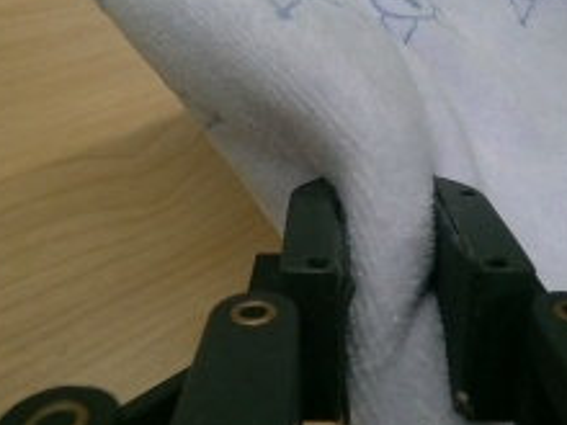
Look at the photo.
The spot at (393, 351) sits 8.7 centimetres from the camera.
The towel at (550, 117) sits 15.0 centimetres from the camera.
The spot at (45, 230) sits 20.1 centimetres from the camera.
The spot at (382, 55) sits 9.6 centimetres from the camera.
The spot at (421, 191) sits 9.2 centimetres from the camera.
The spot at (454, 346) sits 8.3 centimetres from the camera.
